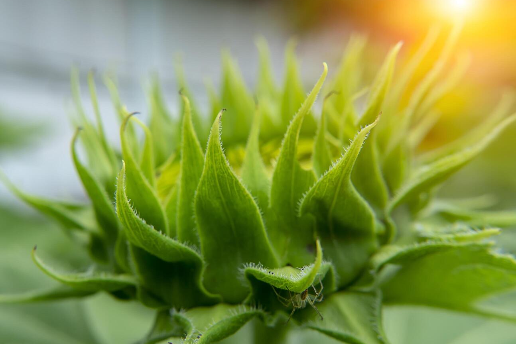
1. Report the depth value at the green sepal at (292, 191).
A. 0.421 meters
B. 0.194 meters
B
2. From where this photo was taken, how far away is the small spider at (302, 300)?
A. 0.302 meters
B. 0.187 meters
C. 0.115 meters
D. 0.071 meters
B
